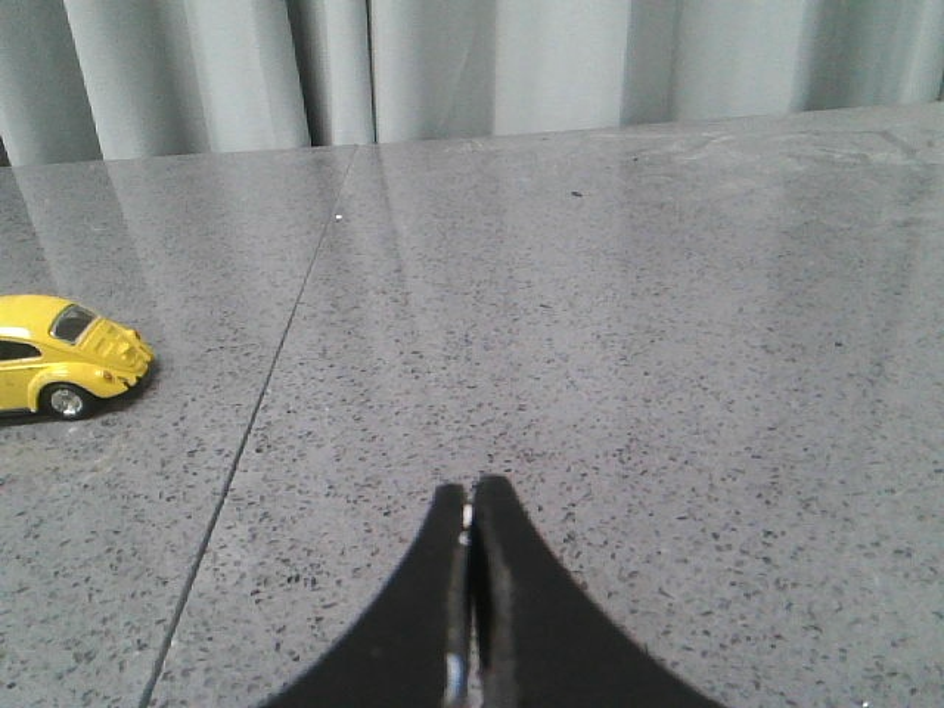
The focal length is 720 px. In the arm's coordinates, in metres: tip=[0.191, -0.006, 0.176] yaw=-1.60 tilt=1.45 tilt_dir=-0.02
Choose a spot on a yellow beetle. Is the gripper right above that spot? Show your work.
Yellow beetle: at (67, 357)
Where the gripper would land: below the picture
Error right in the picture ≈ -0.162 m
Error up in the picture ≈ 0.156 m
Picture right, in the arm's axes = (cos(yaw), sin(yaw)) = (cos(-1.60), sin(-1.60)) = (-0.029, -1.000)
Picture up, in the arm's axes = (-sin(yaw), cos(yaw)) = (1.000, -0.029)
Move = error right × picture right + error up × picture up = -0.162 × (-0.029, -1.000) + 0.156 × (1.000, -0.029) = (0.161, 0.157) m
Goal = tip + move = (0.191, -0.006) + (0.161, 0.157) = (0.352, 0.151) m
Length of the move = √(0.161² + 0.157²) = 0.225 m
Lined up (within 0.02 m)? 0.225 ≥ 0.02, so no
